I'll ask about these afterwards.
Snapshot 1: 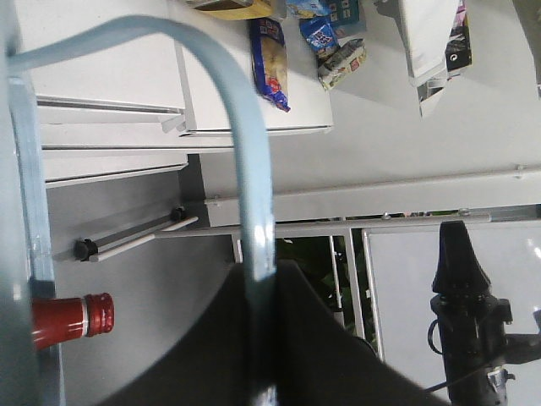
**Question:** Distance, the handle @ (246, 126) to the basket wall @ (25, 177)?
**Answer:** 203mm

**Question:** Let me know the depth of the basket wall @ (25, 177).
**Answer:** 238mm

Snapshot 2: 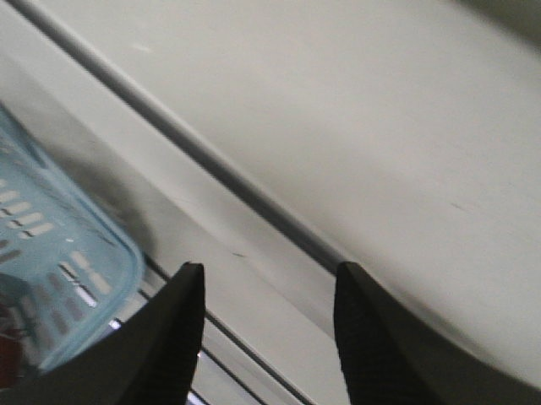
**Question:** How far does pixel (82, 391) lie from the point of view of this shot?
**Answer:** 60mm

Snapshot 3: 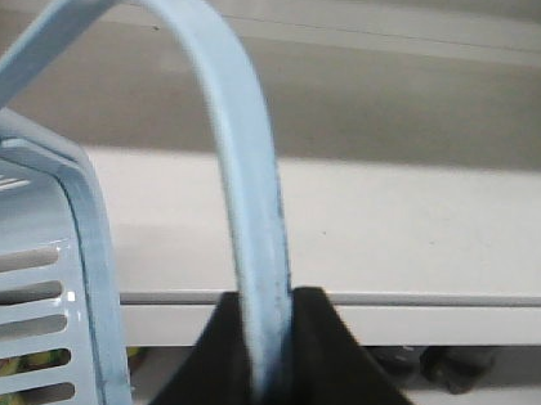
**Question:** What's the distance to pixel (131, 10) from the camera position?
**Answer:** 545mm

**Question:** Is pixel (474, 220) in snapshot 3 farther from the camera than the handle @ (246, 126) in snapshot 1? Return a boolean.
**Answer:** true

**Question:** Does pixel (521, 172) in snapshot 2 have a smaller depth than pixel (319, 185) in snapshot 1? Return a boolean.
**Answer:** true

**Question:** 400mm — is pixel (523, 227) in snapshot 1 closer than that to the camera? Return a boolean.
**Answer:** false

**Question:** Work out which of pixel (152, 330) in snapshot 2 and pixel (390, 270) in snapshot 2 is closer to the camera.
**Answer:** pixel (152, 330) in snapshot 2

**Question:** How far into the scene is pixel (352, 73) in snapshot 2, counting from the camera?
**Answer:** 217mm

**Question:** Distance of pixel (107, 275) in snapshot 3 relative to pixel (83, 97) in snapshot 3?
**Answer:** 250mm

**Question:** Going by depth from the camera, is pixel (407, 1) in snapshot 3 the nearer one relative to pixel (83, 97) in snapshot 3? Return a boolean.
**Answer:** false

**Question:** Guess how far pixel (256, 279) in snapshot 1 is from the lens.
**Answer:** 93mm

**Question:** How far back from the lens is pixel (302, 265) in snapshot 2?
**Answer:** 165mm

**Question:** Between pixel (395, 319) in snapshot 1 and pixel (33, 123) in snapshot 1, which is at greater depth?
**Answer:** pixel (395, 319) in snapshot 1

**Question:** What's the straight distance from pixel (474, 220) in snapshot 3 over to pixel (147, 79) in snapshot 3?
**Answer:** 292mm

